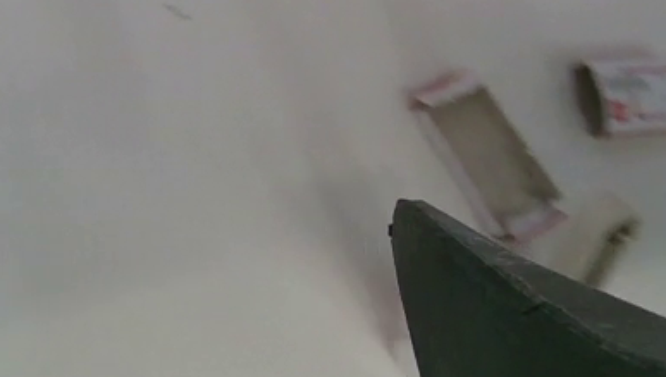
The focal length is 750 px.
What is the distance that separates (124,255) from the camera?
0.281 m

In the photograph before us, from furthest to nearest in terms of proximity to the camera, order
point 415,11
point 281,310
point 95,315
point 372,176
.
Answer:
point 415,11 > point 372,176 > point 281,310 > point 95,315

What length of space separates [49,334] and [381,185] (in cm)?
15.5

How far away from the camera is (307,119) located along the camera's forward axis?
335 millimetres

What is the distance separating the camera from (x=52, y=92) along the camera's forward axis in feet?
0.956

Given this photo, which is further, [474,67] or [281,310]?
[474,67]

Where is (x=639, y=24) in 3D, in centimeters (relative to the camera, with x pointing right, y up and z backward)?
(16.5, 9.1, -43.8)

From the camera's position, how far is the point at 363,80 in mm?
354

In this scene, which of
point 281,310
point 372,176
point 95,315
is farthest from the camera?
point 372,176

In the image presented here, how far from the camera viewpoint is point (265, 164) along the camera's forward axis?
0.319 m

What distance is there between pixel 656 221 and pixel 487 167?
92mm

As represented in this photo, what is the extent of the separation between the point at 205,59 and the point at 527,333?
0.829 feet

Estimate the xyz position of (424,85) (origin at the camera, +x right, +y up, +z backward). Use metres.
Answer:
(0.042, 0.050, -0.367)

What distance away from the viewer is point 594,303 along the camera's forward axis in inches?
3.98

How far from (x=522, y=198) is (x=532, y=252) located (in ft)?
0.086

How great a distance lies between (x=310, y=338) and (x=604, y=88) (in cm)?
19.6

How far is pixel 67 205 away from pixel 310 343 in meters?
0.109

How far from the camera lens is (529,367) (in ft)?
0.321

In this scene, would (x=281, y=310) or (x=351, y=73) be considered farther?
(x=351, y=73)

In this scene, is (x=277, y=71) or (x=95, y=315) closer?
(x=95, y=315)

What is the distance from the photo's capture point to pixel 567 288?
107mm

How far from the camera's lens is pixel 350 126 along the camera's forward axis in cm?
34.2

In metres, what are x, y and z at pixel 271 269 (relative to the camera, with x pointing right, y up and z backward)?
(-0.026, -0.032, -0.303)
